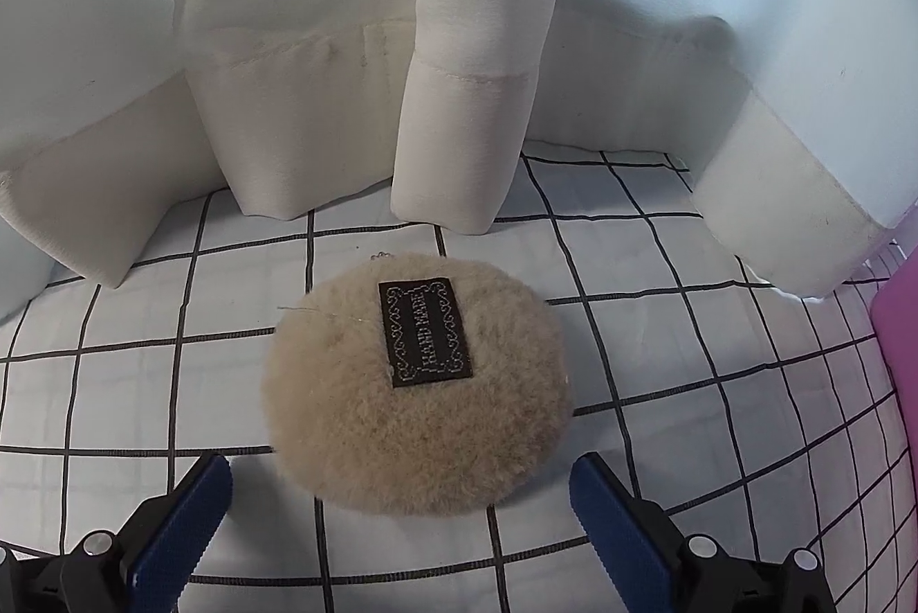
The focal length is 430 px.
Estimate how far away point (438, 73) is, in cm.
9.4
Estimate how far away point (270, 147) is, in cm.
13.2
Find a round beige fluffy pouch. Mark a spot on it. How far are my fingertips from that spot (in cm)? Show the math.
Where the fingertips would meet: pixel (400, 447), depth ≈ 13.1 cm
Round beige fluffy pouch: pixel (416, 393), depth ≈ 8.3 cm
Forward = object depth - fingertip depth = 8.3 - 13.1 = -4.8 cm
Right of the fingertips ≈ 0.3 cm
Down from the fingertips ≈ -2.3 cm
Total distance = √(forward² + right² + down²) = √((-4.8)² + 0.3² + (-2.3)²) = 5.3 cm
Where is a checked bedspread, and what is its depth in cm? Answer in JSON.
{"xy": [57, 414], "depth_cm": 11.9}
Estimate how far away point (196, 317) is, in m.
0.139
